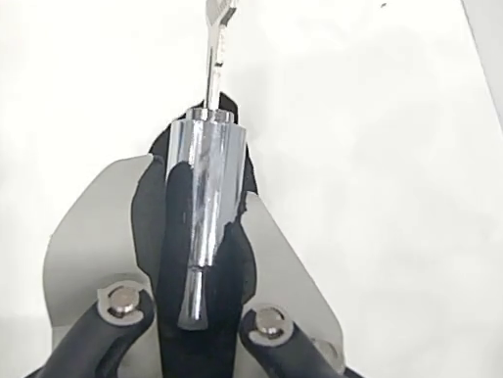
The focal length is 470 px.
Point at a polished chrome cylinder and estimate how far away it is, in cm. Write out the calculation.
Pixel: (205, 139)
Edge pixels: (206, 110), (206, 326)
Size in the image = 326 − 110 = 216 px
Actual size ≈ 5.1 cm
Distance from the camera = focal length × actual size ÷ size in the image = 470 × 5.1 ÷ 216 = 11.1 cm
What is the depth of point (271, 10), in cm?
34.9
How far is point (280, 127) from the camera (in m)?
0.317
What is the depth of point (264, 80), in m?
0.327
